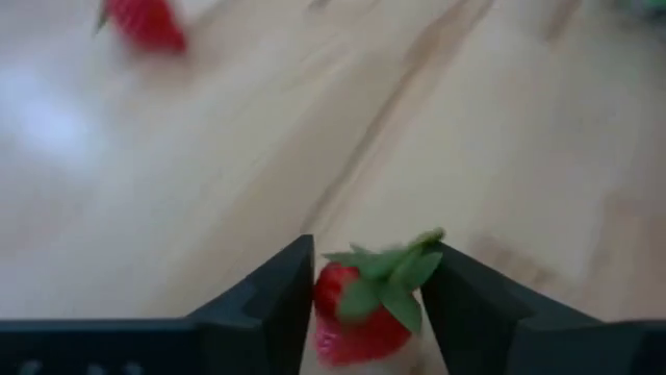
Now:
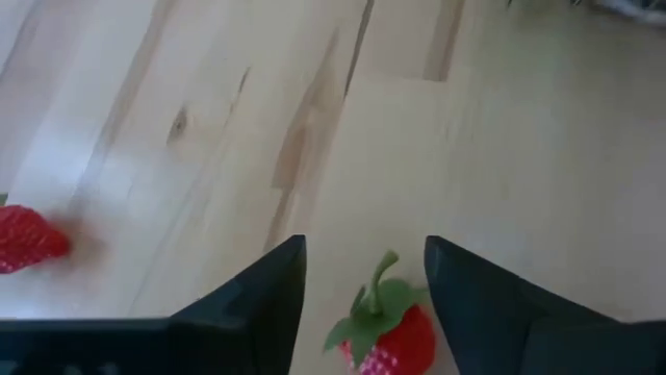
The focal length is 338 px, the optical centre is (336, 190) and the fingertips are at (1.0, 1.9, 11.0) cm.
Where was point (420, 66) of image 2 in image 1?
[537, 28]
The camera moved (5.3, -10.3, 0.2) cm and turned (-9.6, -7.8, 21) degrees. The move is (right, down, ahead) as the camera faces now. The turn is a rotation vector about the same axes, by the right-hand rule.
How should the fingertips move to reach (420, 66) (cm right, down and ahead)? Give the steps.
Same point in image 1: (537, 28)
Lens distortion: small
With the camera's turn undone = (537, 28) rotated by (9.6, 7.8, -21) degrees = (534, -156)
Parallax in y = -156 - 66 = -222 px
Pixels from centre = -156 - 190 = -346 px
Depth = (focal length * move down - pixels from centre * move ahead) / parallax = (338 * (-10.3) - (-346) * 0.2) / (-222) = (-3481.4 - (-69.2)) / (-222) = -3412.2 / (-222) = 15.4 cm
Right of the camera = (x - centre x) * depth / focal length = (420 - 336) * 15.4 / 338 = 3.8 cm
Down from the camera = (y - centre y) * depth / focal length = (66 - 190) * 15.4 / 338 = -5.6 cm
From the fingertips = (right, down, depth) - fingertips = (3.8, -5.6, 15.4) - (1.0, 1.9, 11.0) = (2.8, -7.5, 4.4) cm
Between the fingers? no
